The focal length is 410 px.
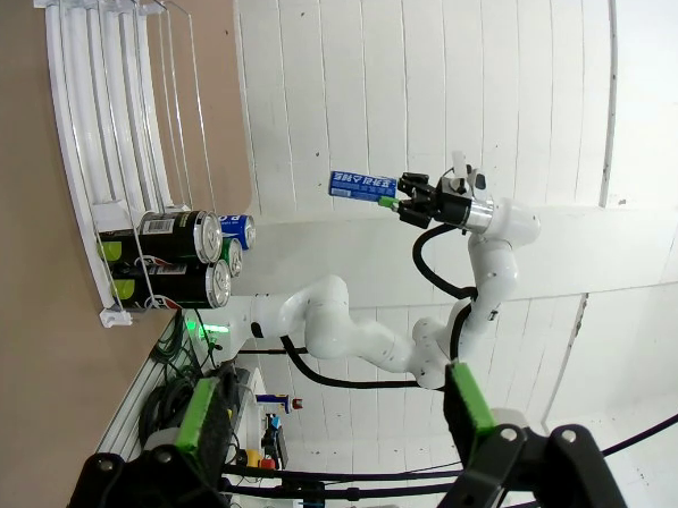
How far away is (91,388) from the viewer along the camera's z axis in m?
0.38

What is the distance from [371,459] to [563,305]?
173.9 centimetres

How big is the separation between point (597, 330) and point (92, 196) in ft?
9.71

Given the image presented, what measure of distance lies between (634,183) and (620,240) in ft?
1.20

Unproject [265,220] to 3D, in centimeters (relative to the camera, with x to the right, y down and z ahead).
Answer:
(-38.4, -17.4, 211.2)

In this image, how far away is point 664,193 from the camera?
198.8cm

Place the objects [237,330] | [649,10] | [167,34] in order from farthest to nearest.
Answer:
1. [649,10]
2. [237,330]
3. [167,34]

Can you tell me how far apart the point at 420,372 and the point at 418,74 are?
55.64 inches

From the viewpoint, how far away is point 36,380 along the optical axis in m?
0.30

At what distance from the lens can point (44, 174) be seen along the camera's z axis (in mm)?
324

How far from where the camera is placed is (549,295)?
222.7 cm

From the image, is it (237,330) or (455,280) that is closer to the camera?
(237,330)

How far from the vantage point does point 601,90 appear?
5.827 feet

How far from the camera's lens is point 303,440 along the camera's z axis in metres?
2.85

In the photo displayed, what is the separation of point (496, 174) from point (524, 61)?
1.975 ft

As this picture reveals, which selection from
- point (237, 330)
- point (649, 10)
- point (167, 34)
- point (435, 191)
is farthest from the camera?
point (649, 10)

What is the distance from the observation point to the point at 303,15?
1682 millimetres

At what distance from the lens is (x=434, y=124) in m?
1.89

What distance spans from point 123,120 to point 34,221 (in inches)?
7.88

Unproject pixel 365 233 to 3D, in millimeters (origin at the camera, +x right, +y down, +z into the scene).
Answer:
(133, -108, 2101)

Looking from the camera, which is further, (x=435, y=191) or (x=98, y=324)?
(x=435, y=191)

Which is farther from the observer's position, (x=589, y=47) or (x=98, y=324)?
(x=589, y=47)

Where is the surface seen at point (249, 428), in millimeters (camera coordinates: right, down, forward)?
(-275, 532, 1160)
